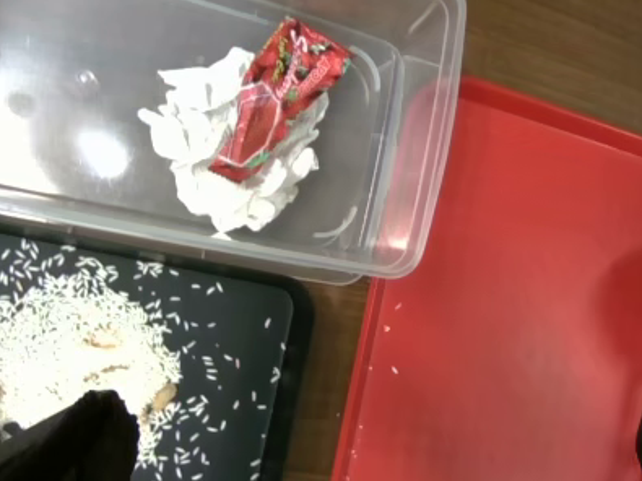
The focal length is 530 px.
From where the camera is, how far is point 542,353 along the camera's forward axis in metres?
0.422

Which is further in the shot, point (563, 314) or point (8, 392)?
point (563, 314)

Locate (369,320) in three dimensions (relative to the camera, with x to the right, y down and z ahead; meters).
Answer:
(0.038, 0.060, 0.395)

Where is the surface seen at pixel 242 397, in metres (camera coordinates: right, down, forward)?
(-0.053, 0.110, 0.380)

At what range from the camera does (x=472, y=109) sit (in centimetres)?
41.5

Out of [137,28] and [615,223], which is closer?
[137,28]

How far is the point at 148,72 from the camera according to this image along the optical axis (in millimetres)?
373

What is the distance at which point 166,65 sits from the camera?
37.5cm

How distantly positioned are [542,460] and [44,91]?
461mm

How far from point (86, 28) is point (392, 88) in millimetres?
213

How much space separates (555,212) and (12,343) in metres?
0.407

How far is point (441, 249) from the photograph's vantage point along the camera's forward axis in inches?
16.08

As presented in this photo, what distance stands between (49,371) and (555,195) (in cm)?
39.5

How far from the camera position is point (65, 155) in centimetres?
36.5

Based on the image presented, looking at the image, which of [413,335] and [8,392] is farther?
[413,335]

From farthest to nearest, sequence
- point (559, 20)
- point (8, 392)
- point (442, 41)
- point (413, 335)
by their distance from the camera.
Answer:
1. point (559, 20)
2. point (413, 335)
3. point (8, 392)
4. point (442, 41)

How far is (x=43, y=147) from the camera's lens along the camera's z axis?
1.190 ft

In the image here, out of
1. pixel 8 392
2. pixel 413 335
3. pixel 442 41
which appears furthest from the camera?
pixel 413 335

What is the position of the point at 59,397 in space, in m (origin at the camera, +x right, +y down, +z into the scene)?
(-0.165, 0.100, 0.360)

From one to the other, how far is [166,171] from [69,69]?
9.0 cm

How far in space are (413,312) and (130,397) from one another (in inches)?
8.07

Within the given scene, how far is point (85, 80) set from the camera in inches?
14.46

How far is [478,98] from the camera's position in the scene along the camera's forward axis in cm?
41.2
